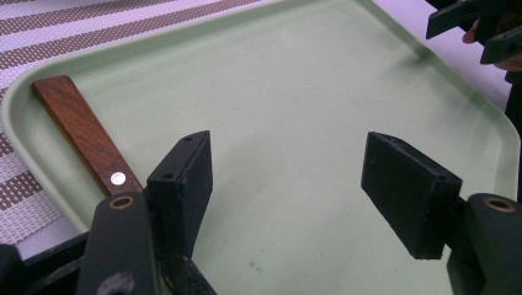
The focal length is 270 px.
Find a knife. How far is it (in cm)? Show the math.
Location: (86, 134)
Opposite edges: (74, 145), (102, 126)
Span in the image = √((102 - 74)² + (145 - 126)²) = 34 px
True span ≈ 1.4 cm
Distance from the camera = focal length · true span / span in the image = 270 · 1.4 / 34 = 11.1 cm
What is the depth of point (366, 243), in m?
0.159
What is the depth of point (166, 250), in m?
0.072
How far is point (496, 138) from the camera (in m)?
0.294
